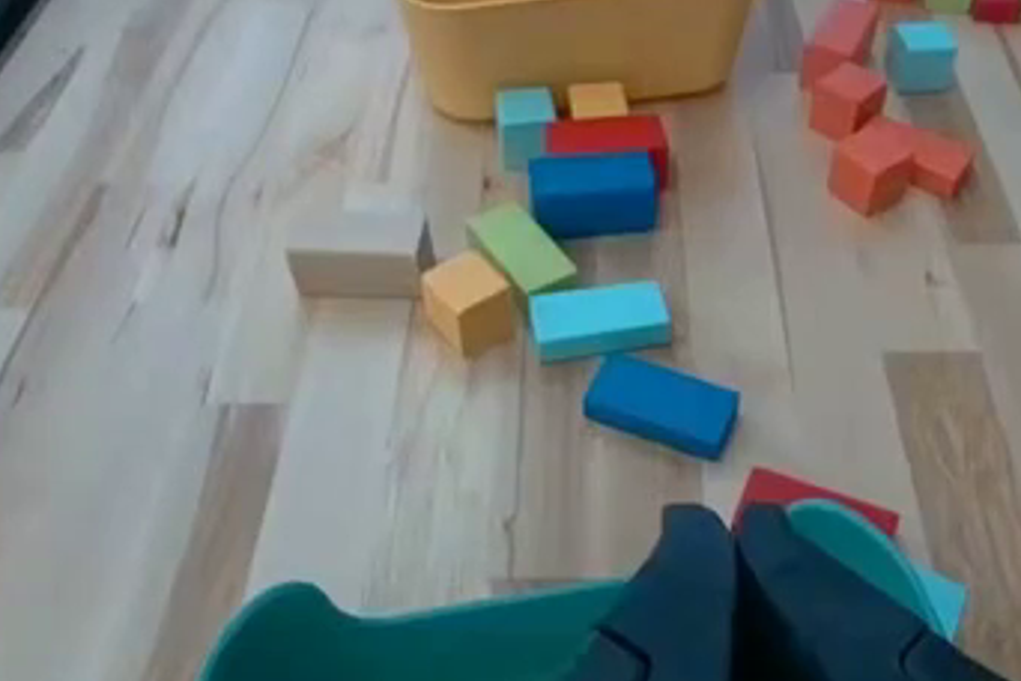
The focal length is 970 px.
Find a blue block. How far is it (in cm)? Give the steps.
Position in the image: (646, 398)
Edges: (593, 381), (731, 429)
Span in the image = √((731 − 593)² + (429 − 381)²) = 146 px
True span ≈ 6.2 cm
Depth = focal length × true span / span in the image = 970 × 6.2 / 146 = 41.2 cm
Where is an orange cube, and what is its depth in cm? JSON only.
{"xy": [852, 91], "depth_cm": 52.7}
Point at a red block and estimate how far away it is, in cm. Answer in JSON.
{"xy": [601, 135], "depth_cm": 49.5}
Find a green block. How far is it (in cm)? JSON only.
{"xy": [509, 234], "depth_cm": 46.6}
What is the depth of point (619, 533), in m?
0.38
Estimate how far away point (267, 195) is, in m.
0.50
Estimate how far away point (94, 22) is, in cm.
59.3
